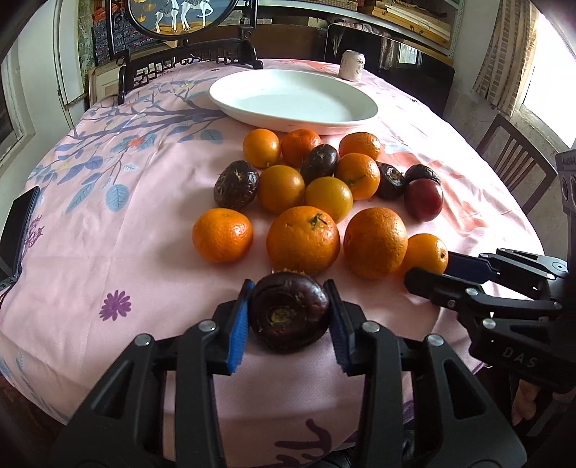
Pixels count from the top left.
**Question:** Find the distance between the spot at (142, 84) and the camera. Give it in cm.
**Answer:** ~39 cm

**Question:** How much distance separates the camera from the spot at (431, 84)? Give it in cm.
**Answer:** ~102 cm

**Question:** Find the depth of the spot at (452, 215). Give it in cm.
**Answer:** ~19 cm

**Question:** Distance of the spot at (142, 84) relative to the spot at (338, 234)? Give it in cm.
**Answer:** ~61 cm

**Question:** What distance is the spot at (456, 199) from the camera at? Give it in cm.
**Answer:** ~21 cm

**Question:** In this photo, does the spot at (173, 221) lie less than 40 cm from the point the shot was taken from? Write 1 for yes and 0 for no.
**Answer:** 1

